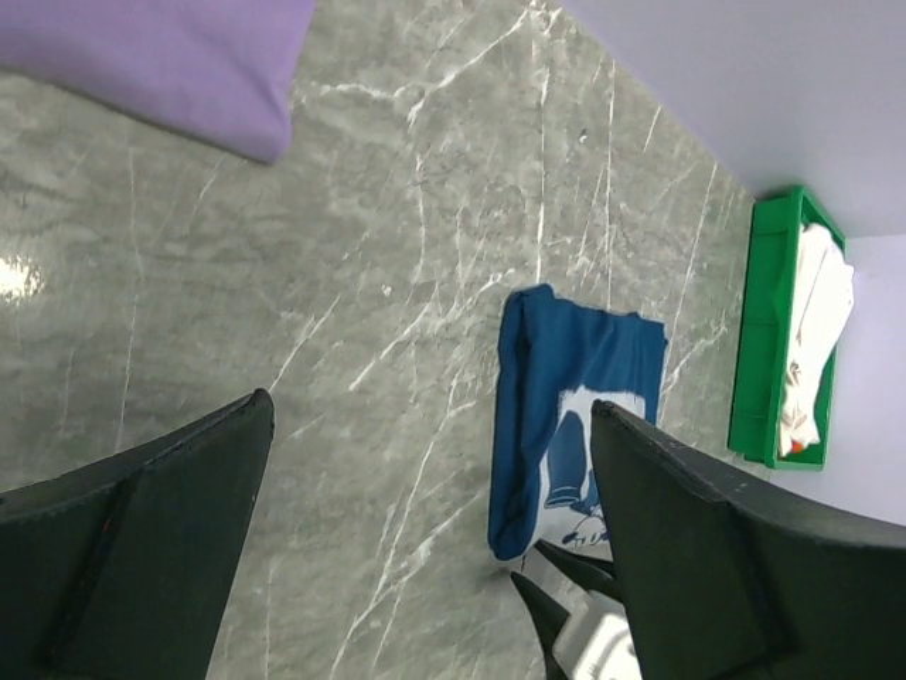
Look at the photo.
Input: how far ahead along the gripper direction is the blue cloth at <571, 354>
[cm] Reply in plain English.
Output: The blue cloth at <571, 354>: 19.2 cm.
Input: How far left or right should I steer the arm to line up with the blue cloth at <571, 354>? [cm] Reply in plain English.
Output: 9.8 cm right, more or less.
